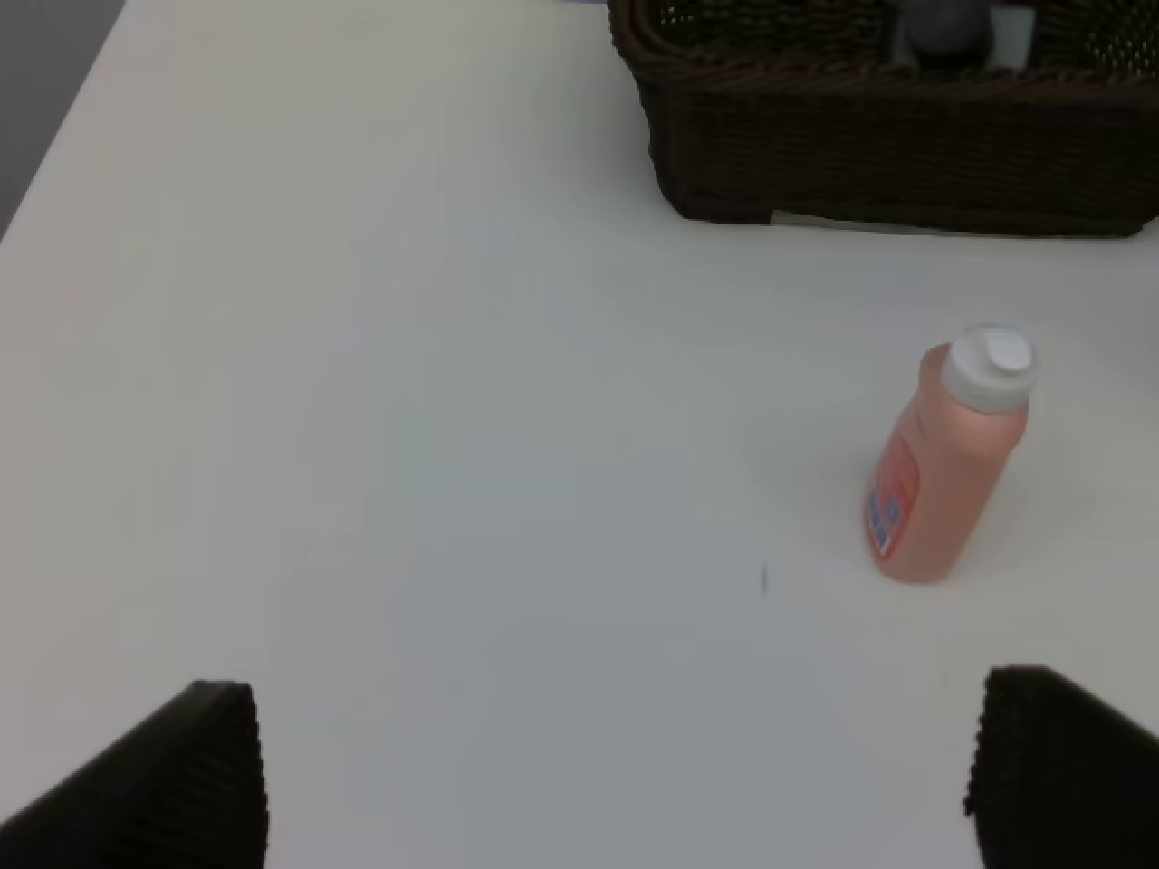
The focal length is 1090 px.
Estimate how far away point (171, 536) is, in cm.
41.8
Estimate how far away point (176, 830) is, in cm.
9.7
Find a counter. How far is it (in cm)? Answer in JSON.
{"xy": [451, 362], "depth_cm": 47.7}
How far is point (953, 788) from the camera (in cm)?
36.4
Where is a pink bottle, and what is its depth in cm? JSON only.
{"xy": [944, 475], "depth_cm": 35.5}
